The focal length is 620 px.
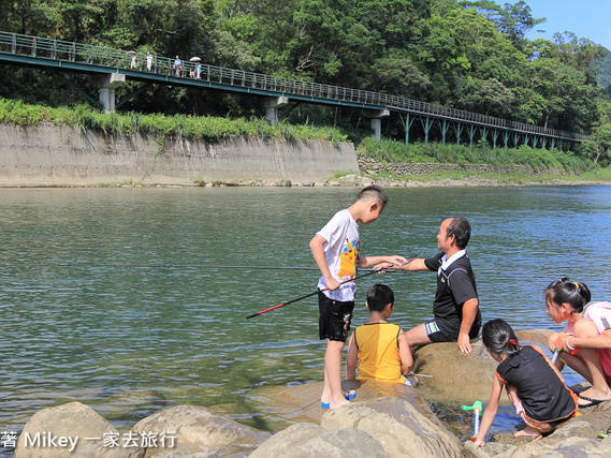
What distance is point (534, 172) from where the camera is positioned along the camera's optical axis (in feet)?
236

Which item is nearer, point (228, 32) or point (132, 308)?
point (132, 308)

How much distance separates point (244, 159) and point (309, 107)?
45.5ft

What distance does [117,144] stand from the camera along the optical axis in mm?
32943

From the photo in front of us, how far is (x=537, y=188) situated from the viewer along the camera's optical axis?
173 feet

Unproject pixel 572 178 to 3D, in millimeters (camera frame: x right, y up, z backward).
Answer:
(32807, 6194, -75177)

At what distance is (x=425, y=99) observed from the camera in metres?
64.0

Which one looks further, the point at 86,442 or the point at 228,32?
the point at 228,32

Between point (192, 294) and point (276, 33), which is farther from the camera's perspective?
point (276, 33)

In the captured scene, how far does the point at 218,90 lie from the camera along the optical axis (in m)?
42.5

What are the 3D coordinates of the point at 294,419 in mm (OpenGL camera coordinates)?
(-83, -1479, -4788)

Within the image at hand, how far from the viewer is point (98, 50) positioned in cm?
3574

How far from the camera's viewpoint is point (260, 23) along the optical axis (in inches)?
2159

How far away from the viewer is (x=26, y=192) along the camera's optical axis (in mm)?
25552

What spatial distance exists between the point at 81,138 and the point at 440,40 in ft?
138

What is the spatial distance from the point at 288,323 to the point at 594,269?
712 centimetres

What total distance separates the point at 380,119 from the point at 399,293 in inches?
1850

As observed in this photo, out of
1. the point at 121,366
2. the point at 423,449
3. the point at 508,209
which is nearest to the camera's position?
the point at 423,449

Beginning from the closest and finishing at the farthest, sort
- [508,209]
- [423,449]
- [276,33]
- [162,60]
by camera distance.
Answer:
[423,449] < [508,209] < [162,60] < [276,33]

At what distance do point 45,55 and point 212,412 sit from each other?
35.2m

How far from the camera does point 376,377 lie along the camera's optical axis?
5336mm

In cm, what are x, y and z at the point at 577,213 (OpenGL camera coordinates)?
(1107, 61, -2495)

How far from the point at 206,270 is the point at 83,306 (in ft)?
10.0
